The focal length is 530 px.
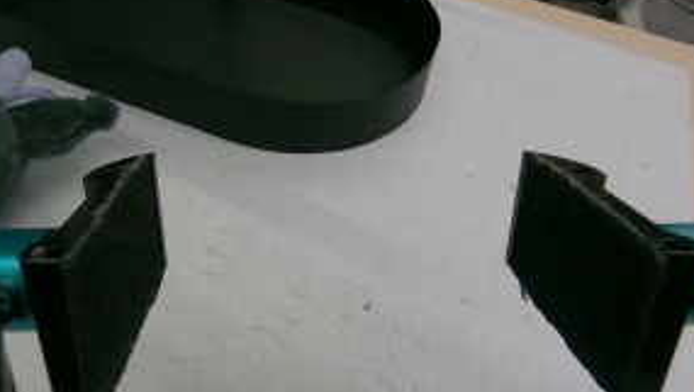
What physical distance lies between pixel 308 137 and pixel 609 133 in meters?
0.168

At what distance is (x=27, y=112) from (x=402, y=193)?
0.512 feet

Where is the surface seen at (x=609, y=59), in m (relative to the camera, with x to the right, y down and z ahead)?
(0.164, -0.085, 0.353)

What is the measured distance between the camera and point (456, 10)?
36.8 cm

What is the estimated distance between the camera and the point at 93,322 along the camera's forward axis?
0.078m

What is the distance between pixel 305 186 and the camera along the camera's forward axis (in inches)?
9.26

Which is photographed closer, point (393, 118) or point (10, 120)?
point (10, 120)

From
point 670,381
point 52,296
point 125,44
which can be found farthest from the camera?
point 125,44

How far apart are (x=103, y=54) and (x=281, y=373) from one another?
0.544 feet

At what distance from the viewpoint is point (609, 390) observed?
86mm

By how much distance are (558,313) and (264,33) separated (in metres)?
0.256

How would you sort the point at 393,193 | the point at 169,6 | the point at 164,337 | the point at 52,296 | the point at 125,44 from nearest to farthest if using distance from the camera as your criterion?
the point at 52,296
the point at 164,337
the point at 393,193
the point at 125,44
the point at 169,6

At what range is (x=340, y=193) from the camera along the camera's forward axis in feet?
0.772

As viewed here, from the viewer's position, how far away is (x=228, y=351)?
176 millimetres

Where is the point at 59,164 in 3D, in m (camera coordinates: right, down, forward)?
(-0.126, -0.014, 0.221)

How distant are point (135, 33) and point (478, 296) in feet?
0.760

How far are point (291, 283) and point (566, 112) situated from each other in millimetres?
192

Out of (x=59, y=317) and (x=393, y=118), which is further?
(x=393, y=118)

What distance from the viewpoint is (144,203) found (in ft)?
0.336

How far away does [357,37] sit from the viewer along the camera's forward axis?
0.322m

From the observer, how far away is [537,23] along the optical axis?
37.4cm

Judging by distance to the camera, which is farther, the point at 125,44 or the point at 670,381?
the point at 125,44

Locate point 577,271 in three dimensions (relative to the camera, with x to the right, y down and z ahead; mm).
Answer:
(39, 13, 94)
